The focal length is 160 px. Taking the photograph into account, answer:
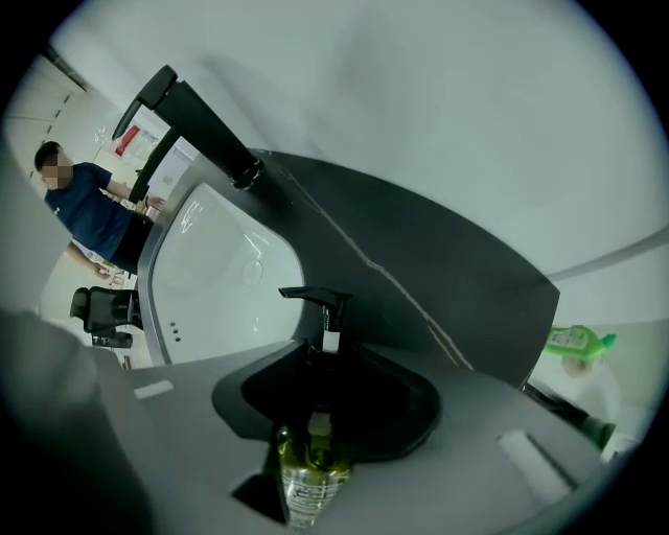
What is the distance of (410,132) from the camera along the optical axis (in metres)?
0.086

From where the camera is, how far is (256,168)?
21.0 cm

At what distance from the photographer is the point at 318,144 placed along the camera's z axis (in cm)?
15.3

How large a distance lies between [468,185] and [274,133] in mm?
229

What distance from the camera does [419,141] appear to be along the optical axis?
0.088 metres

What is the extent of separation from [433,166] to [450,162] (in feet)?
0.047

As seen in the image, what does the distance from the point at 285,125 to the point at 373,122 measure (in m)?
0.115

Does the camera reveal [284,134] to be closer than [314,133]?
No

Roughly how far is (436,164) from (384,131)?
0.047 m

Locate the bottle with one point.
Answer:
[309, 475]

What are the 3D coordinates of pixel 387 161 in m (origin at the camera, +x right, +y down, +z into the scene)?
(0.048, -0.094, 0.124)

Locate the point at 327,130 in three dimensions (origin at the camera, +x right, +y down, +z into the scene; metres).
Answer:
(-0.007, -0.130, 0.125)

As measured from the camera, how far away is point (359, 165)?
0.152 meters

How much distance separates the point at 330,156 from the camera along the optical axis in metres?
0.161

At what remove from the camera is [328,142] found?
0.141m

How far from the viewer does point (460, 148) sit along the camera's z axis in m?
0.073
